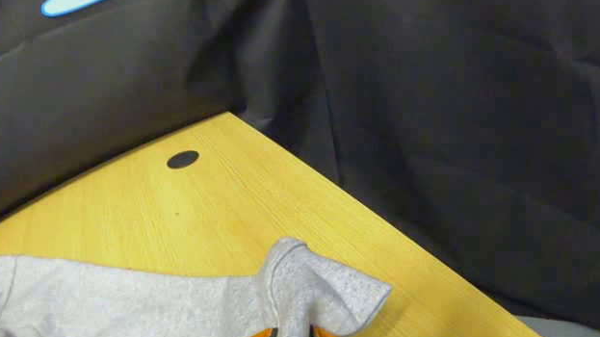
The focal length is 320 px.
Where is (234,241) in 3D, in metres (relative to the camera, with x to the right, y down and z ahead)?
(-0.072, 0.089, 0.324)

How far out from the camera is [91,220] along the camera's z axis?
0.38m

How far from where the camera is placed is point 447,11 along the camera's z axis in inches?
18.21

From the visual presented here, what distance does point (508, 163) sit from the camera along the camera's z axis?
1.723 feet

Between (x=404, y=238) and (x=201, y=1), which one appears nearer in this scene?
(x=404, y=238)

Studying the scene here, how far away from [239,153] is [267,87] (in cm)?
28.6

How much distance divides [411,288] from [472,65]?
48.3 centimetres

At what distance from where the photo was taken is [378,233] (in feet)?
1.01

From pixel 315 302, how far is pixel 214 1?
25.50 inches

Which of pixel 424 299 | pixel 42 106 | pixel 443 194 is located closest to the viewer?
pixel 424 299

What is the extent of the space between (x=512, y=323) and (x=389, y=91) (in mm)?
594

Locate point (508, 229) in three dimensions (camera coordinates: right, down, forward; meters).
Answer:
(0.483, 0.143, 0.586)

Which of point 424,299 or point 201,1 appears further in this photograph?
point 201,1

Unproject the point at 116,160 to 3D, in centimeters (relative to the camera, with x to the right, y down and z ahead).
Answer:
(-36.0, -2.9, 53.3)

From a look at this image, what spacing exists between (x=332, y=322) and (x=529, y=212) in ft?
2.01

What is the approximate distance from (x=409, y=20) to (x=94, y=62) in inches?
23.68

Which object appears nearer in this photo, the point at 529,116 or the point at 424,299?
the point at 424,299

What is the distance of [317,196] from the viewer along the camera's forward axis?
0.38m

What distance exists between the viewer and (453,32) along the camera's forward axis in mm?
481

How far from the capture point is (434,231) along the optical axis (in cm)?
76.5

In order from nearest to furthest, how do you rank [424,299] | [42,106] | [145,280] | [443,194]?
[424,299], [145,280], [42,106], [443,194]

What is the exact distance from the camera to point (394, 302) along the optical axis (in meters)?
0.23

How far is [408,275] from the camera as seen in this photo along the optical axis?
9.82 inches
